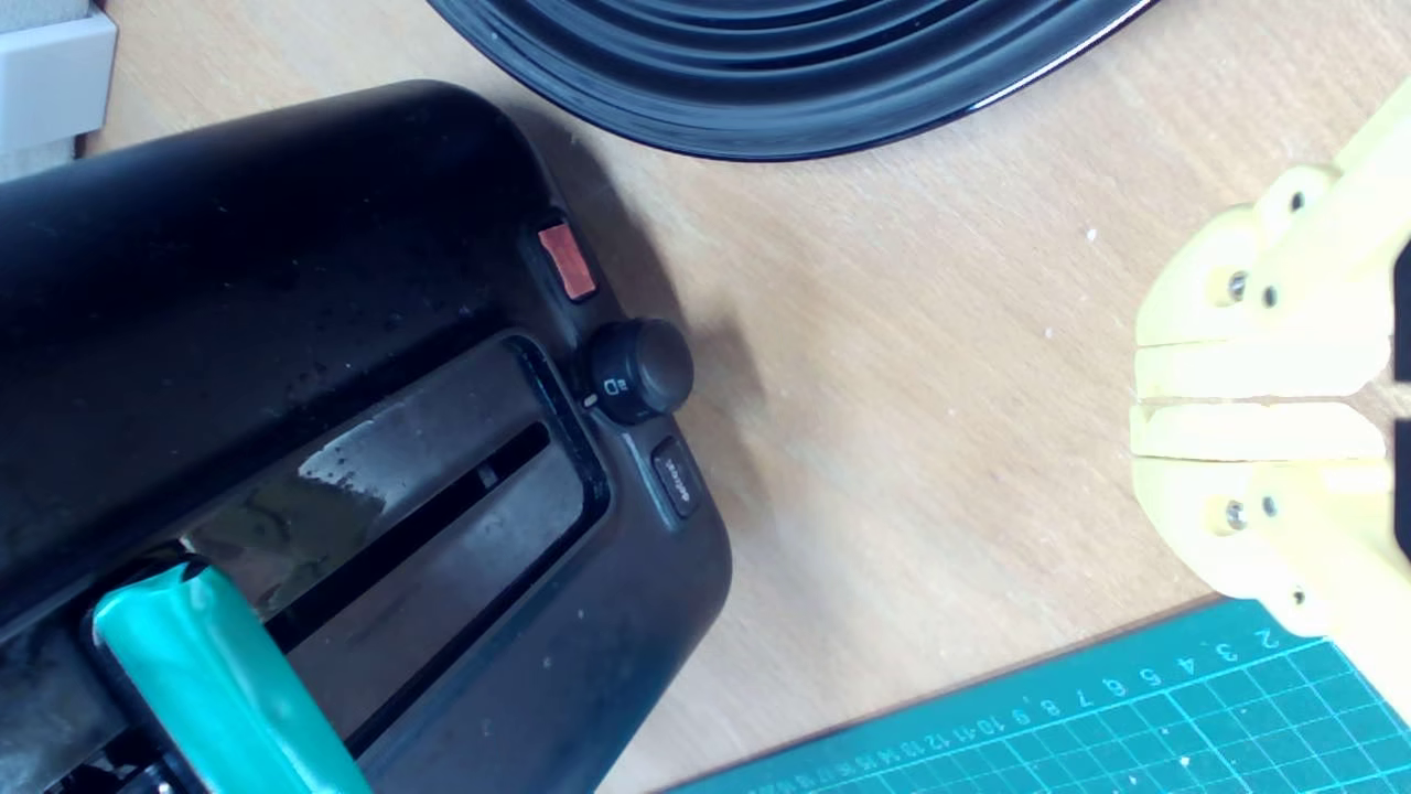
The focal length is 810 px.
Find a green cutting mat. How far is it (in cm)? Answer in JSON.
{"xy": [1101, 716], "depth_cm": 37.1}
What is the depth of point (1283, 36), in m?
0.247
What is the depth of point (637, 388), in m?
0.325
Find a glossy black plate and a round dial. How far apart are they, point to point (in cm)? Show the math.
Glossy black plate: at (772, 100), depth ~ 31.9 cm
Round dial: at (638, 369), depth ~ 32.3 cm
Gap across the image ~ 11.7 cm
Depth gap = 32.3 - 31.9 = 0.4 cm
Total distance = sqrt(gap across the image**2 + depth gap**2) = sqrt(11.7**2 + 0.4**2) = 11.7 cm
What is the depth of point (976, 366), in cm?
33.5
